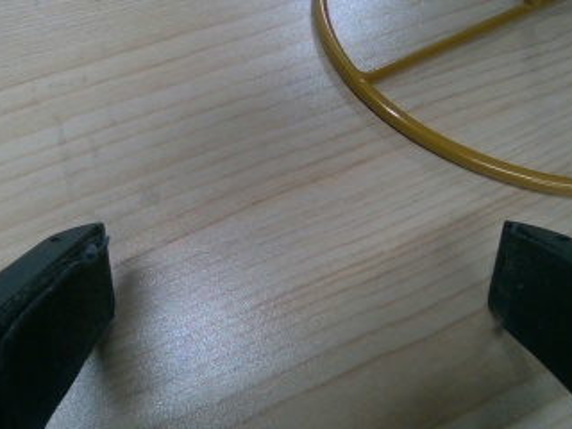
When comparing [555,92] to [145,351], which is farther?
[555,92]

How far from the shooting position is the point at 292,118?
12.6 centimetres

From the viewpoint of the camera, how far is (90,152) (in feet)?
0.389

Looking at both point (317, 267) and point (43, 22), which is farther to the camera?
point (43, 22)

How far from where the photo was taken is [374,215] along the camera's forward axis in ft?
0.376

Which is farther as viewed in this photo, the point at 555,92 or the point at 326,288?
the point at 555,92

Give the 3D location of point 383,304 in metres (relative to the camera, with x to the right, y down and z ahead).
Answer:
(0.026, 0.024, 0.105)

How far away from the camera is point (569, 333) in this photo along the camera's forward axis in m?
0.071

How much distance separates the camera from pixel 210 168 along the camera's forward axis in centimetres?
11.8

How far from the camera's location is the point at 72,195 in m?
0.113

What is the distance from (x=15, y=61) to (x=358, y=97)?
0.121 m

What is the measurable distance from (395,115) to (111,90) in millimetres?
94

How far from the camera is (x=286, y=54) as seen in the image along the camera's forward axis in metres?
0.137

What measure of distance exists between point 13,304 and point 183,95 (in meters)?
0.090

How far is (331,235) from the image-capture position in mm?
112

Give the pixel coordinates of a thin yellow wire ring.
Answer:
(453, 152)

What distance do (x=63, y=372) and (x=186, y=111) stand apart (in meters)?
0.086

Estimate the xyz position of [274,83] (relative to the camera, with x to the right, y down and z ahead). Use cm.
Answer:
(-0.4, -4.5, 13.2)
